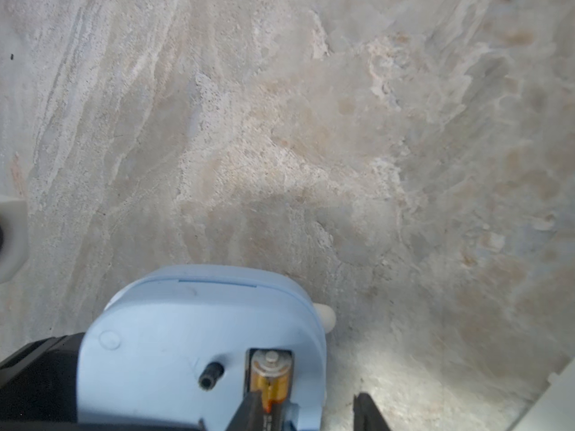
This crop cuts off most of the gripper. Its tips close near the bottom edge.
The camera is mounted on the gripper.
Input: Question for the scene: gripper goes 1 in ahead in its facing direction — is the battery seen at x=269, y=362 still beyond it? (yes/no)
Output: no
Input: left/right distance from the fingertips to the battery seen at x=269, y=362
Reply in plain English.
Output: Relative to the jaws, the side-to-side position of the battery seen at x=269, y=362 is 16 mm left.
